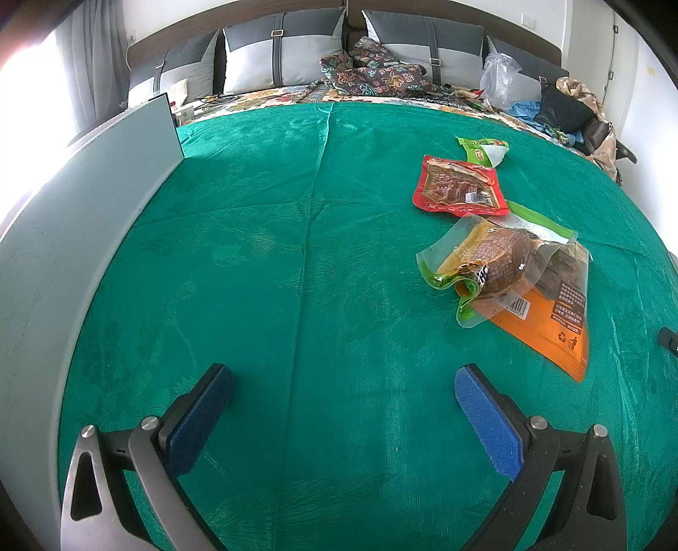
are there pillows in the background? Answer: yes, there are
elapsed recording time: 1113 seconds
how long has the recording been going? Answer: it's been going for 1113 seconds.
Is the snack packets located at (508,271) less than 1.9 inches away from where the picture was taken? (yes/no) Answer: no
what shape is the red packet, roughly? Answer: roughly rectangular
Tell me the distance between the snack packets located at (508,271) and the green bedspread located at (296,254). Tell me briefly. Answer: About 4.8 inches.
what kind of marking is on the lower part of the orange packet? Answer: it has printed text and a barcode on it.
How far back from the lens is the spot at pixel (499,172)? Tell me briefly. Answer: Somewhere near 9.0 inches.
